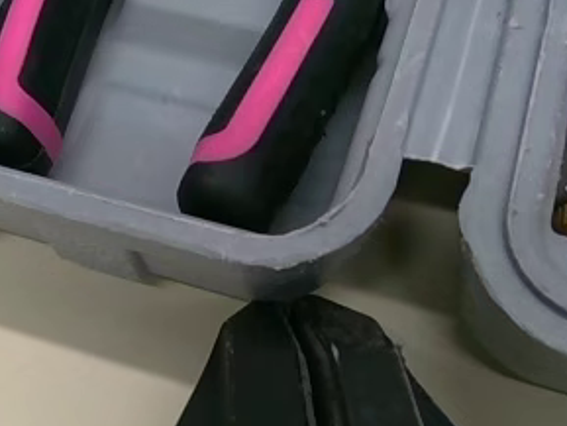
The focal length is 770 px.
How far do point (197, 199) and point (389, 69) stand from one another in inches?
1.16

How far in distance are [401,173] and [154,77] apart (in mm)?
41

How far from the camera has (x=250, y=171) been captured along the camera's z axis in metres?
0.088

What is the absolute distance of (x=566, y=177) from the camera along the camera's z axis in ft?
0.315

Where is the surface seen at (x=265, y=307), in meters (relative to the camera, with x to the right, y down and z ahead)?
(-0.002, 0.011, 0.089)

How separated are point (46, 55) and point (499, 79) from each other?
0.057m

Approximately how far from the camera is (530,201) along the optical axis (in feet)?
0.284

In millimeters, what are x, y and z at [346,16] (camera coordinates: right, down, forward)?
(8, -24, 99)

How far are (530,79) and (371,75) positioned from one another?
0.020m

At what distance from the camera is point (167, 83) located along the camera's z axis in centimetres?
11.2

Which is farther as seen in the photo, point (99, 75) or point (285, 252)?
point (99, 75)

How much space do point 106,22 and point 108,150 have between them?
21 mm

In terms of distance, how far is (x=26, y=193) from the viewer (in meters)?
0.085

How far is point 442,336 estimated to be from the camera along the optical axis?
0.326 ft

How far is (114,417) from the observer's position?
0.304 ft

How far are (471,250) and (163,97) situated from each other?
0.165ft

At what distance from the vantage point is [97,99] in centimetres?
11.1

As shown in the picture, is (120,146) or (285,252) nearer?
(285,252)

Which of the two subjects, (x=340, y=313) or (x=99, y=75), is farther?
(x=99, y=75)

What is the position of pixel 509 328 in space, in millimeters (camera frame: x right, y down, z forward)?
(23, 12, 82)

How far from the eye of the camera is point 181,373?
95 millimetres
